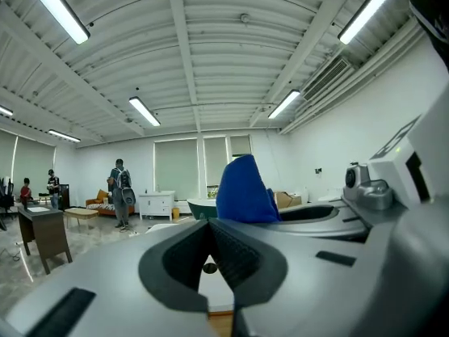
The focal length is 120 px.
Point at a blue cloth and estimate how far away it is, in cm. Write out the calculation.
Position in the image: (243, 199)
Endpoints: (216, 201), (265, 187)
Span in the image = sqrt((265 - 216)**2 + (201 - 187)**2) = 51 px
True span ~ 4.9 cm
Depth = focal length * true span / span in the image = 120 * 4.9 / 51 = 11.5 cm
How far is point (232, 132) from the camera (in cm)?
409.4
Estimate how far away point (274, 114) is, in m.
2.757
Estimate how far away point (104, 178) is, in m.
3.482
